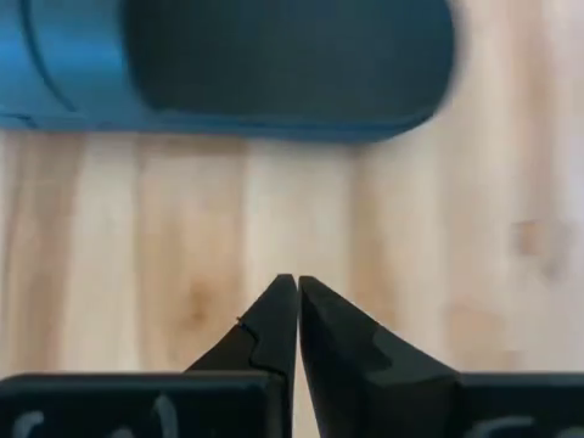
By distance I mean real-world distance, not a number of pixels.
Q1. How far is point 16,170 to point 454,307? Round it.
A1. 20 cm

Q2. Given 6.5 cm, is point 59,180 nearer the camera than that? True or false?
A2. false

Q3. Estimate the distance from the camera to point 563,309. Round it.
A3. 23 cm

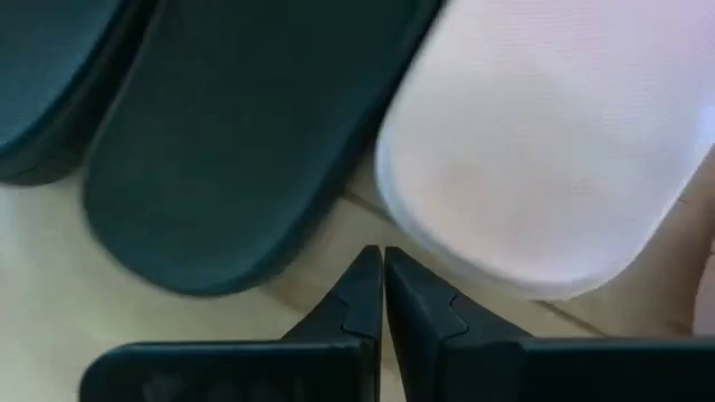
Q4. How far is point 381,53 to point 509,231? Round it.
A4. 6 cm

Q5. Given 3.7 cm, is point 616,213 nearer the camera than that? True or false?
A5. false

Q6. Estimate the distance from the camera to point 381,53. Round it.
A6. 10 cm

